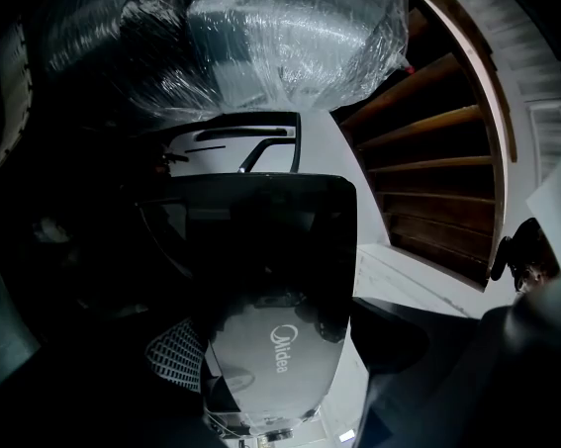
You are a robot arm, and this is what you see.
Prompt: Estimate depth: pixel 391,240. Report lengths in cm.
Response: 167.0

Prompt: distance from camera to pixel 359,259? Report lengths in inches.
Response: 98.0

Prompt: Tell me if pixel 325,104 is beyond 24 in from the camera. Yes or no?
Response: No.

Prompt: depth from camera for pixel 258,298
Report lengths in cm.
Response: 6.8

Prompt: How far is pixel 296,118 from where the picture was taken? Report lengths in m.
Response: 0.816

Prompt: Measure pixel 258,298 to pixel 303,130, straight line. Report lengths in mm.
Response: 1605

